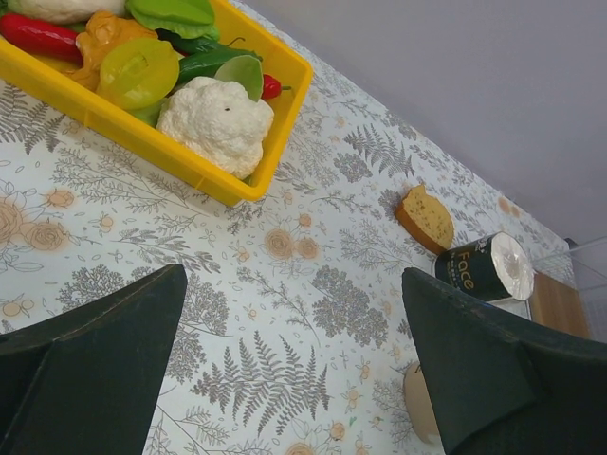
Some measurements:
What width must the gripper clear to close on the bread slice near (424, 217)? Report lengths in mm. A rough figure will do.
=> 109 millimetres
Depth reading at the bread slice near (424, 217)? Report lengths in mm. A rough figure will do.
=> 587 millimetres
